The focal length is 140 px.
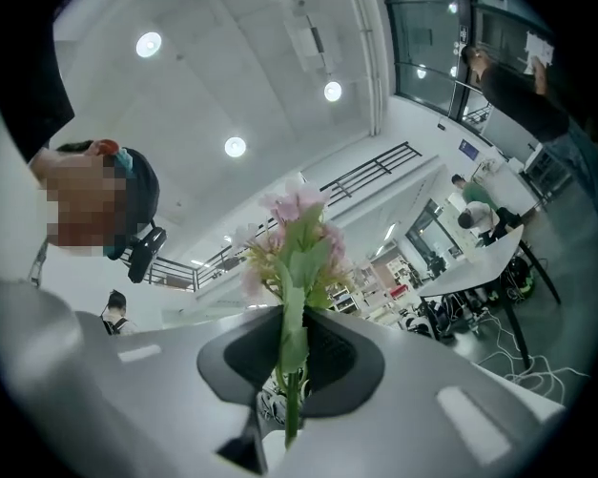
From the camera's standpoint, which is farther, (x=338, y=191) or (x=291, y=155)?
(x=291, y=155)

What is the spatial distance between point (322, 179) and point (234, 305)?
508.4cm

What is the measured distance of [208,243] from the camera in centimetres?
602.3

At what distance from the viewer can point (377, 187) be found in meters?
2.767

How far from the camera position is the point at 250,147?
392.1 centimetres

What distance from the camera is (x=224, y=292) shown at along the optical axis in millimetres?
3260

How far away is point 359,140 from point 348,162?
110.3 cm

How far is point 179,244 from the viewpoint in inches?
188.24

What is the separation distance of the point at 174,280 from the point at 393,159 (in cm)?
713.6

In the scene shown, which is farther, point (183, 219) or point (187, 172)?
point (183, 219)

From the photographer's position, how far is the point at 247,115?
124.25 inches

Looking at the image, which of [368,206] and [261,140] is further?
[261,140]

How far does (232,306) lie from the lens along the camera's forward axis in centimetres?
452.6

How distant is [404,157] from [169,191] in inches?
289.22

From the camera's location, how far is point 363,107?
3.323 m

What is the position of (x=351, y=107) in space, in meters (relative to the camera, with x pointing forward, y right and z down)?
(3.526, 1.725, -4.277)

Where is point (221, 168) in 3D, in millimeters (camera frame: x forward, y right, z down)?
(4044, -2508, -2286)

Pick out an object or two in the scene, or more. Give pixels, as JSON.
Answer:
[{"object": "blooms", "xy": [293, 204]}, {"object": "stem", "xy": [292, 378]}]
